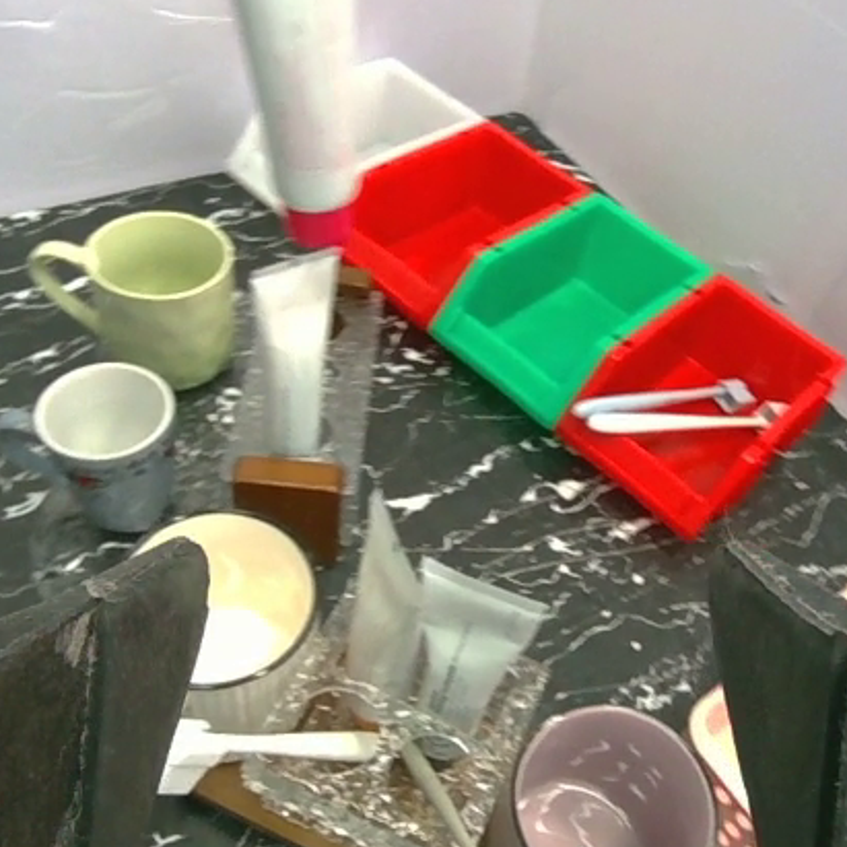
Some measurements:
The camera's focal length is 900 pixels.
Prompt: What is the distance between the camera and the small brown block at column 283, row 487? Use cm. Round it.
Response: approx. 48 centimeters

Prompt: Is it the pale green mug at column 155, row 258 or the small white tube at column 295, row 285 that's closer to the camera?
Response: the small white tube

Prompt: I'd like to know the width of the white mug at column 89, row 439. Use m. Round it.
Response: approx. 0.08 meters

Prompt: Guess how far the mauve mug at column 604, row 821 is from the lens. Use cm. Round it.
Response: approx. 43 centimeters

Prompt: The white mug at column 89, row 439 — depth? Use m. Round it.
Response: approx. 0.49 meters

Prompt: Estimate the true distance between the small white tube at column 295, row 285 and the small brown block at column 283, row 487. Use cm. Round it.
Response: approx. 11 centimeters

